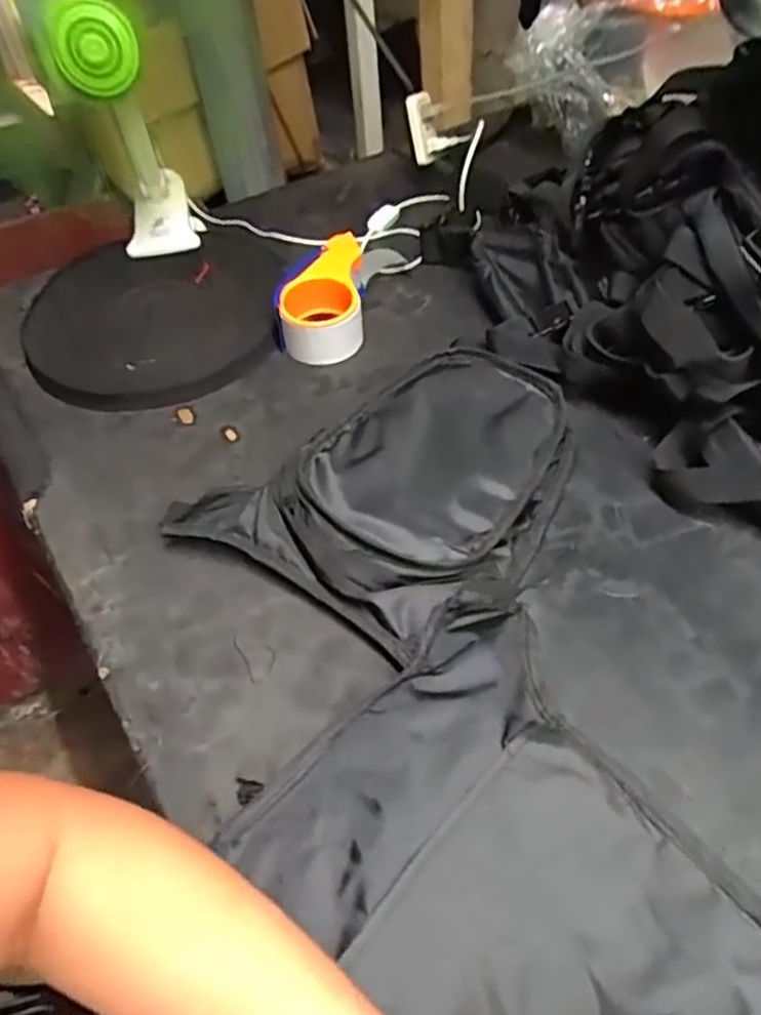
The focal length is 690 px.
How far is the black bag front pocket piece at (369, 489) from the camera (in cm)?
56.1
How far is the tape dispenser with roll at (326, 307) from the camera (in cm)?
71.8
